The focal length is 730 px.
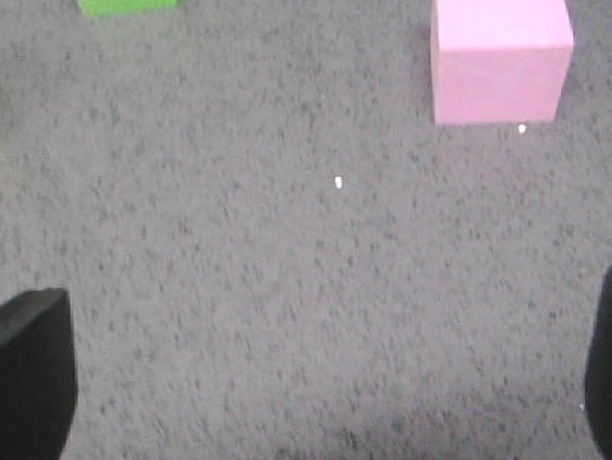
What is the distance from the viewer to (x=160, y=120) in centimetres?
41.4

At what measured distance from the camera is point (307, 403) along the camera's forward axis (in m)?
0.323

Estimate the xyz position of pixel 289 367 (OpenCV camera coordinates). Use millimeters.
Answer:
(-7, 60, 332)

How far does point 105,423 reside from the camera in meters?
0.330

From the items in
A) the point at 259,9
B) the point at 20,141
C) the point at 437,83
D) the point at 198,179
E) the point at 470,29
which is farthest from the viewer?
the point at 259,9

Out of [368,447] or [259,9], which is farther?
[259,9]

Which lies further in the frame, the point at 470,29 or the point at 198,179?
the point at 198,179

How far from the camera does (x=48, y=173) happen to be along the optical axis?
0.404 metres

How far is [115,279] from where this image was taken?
1.198 feet

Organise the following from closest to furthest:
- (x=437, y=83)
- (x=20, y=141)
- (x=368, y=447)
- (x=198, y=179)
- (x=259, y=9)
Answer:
(x=368, y=447)
(x=437, y=83)
(x=198, y=179)
(x=20, y=141)
(x=259, y=9)

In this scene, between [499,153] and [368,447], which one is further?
[499,153]

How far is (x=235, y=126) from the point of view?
0.406 m

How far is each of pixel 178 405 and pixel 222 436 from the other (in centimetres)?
2.5

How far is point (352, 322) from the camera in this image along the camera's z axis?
0.339 meters

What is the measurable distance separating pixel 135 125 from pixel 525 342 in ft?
0.783

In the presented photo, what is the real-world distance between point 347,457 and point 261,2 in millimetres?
281

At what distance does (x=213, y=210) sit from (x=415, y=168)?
0.107 m

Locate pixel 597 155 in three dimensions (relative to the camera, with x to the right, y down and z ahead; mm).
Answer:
(148, -38, 368)

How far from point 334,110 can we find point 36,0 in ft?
0.734

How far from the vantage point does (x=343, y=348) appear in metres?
0.334

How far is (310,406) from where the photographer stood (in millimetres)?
322

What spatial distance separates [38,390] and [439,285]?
268 mm

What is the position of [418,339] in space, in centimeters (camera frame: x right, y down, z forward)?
(5.0, 4.8, 33.2)
